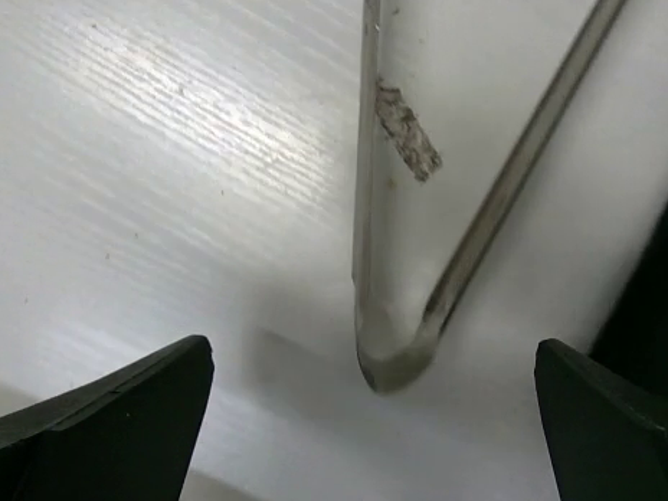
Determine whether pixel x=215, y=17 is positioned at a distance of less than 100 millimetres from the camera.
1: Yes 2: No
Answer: 2: No
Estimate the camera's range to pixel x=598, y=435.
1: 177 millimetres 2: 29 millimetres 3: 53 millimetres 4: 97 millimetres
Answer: 4: 97 millimetres
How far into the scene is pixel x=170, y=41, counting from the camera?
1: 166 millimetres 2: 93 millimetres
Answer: 1: 166 millimetres
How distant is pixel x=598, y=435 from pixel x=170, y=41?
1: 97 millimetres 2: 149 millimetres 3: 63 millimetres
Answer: 2: 149 millimetres
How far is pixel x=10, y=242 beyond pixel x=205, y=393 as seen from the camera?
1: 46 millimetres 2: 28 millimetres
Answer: 2: 28 millimetres
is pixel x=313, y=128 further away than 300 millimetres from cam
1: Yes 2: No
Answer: 2: No
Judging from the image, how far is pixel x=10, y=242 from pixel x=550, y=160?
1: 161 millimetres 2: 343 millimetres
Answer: 1: 161 millimetres
